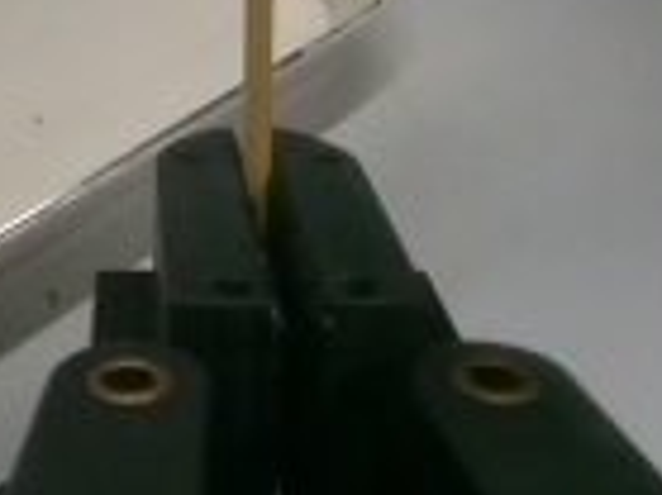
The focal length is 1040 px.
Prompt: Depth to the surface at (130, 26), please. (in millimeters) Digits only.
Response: 195

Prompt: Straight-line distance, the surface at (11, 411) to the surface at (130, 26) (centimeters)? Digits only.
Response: 8.7

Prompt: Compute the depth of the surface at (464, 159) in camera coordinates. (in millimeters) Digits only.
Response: 197

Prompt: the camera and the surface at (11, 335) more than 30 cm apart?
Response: no

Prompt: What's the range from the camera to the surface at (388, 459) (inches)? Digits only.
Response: 2.9

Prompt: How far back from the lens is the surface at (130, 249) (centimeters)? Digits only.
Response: 16.1

